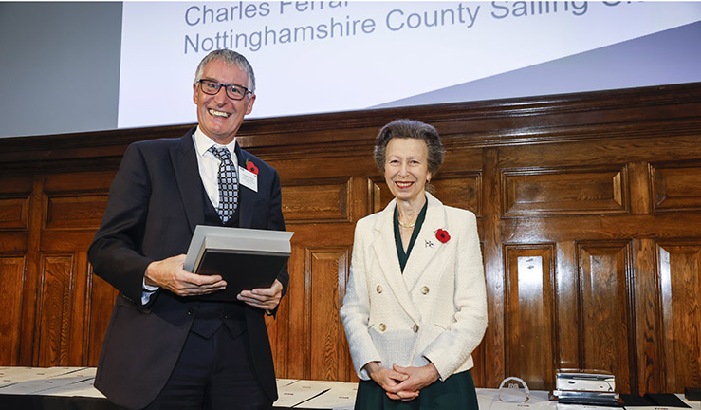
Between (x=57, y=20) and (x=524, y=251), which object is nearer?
(x=524, y=251)

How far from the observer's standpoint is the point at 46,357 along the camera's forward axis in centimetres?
446

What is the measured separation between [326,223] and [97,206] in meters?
1.85

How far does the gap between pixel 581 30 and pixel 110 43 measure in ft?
11.5

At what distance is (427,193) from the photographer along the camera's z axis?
2100 mm

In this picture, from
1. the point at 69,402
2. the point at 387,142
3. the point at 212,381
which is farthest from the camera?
the point at 69,402

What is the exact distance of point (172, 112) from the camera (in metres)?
4.24

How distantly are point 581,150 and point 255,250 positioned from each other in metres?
2.88

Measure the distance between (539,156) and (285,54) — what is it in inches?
70.8

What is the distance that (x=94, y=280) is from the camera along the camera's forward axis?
14.6ft

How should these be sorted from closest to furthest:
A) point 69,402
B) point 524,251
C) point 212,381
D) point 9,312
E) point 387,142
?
point 212,381, point 387,142, point 69,402, point 524,251, point 9,312

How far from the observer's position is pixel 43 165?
15.3ft

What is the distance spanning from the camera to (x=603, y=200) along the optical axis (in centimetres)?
366

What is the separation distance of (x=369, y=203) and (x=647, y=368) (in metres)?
1.92

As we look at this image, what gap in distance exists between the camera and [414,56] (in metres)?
3.83

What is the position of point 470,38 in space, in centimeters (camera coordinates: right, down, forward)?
(75, -104, 375)

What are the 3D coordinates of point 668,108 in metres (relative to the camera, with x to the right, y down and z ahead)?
(1.89, -0.57, 3.59)

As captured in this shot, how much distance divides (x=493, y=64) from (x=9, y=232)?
3829 mm

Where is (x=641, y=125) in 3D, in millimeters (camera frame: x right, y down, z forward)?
(1758, -478, 3631)

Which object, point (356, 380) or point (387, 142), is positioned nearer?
point (387, 142)

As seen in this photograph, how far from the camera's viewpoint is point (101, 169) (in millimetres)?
4602

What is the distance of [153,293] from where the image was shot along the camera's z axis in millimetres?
1546

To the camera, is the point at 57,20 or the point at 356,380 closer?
the point at 356,380
